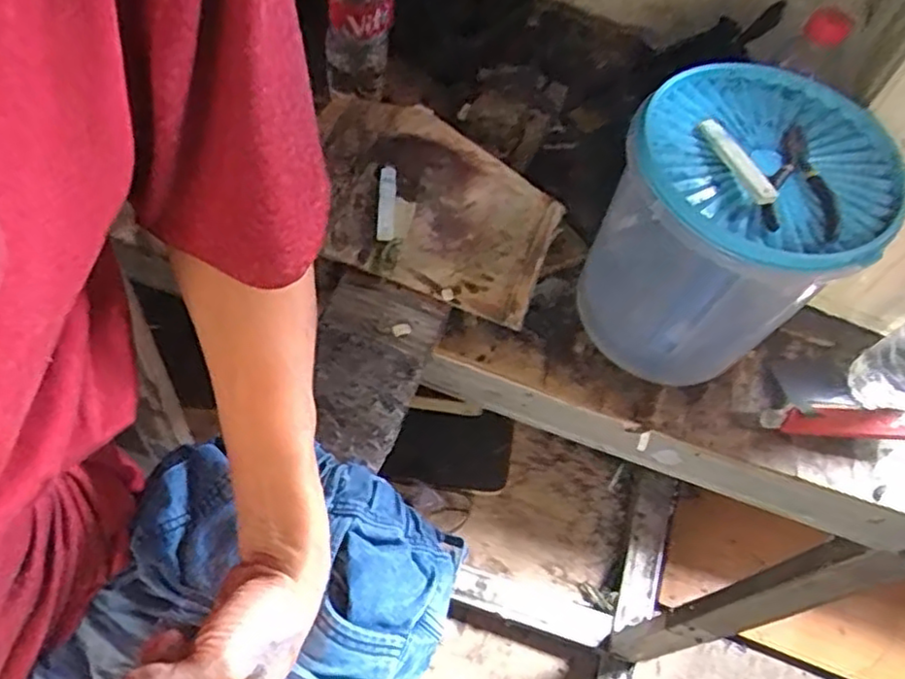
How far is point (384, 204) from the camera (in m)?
0.595
